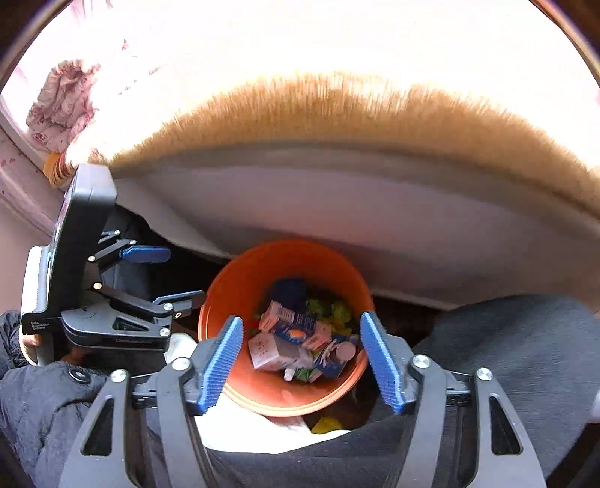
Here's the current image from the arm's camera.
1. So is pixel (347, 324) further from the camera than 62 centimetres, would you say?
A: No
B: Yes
A
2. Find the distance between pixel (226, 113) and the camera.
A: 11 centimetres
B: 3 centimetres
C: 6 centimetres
A
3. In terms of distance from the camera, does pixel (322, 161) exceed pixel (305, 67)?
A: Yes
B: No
A
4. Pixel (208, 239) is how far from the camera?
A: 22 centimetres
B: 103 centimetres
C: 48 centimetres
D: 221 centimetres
C
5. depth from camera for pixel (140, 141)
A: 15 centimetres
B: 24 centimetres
A
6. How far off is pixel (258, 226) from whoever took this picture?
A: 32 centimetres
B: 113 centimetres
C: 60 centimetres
A
